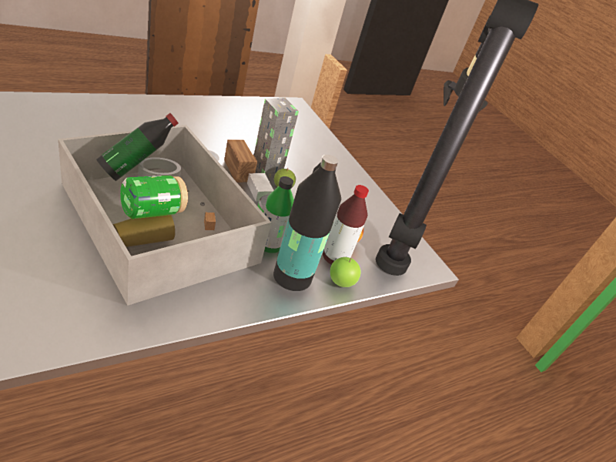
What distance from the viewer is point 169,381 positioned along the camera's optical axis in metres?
1.792

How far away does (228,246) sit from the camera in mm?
984

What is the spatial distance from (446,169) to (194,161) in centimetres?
61.0

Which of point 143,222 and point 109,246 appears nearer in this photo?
point 109,246

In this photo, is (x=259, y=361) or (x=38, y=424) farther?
(x=259, y=361)

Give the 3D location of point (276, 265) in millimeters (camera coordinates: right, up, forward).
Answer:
(-69, -74, 1058)

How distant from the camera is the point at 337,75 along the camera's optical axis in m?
2.441

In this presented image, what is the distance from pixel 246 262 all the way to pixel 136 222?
24.0 cm

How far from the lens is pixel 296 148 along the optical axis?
1.514 meters

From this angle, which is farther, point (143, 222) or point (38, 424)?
point (38, 424)

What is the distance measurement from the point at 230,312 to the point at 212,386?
3.182 feet

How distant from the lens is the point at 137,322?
2.942 ft

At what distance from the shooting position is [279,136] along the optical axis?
4.188 ft

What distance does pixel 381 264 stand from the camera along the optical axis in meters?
1.168

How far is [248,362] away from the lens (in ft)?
6.354

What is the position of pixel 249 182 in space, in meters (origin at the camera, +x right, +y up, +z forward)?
(-0.154, 0.127, 1.290)

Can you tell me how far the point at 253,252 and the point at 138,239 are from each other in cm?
23.7
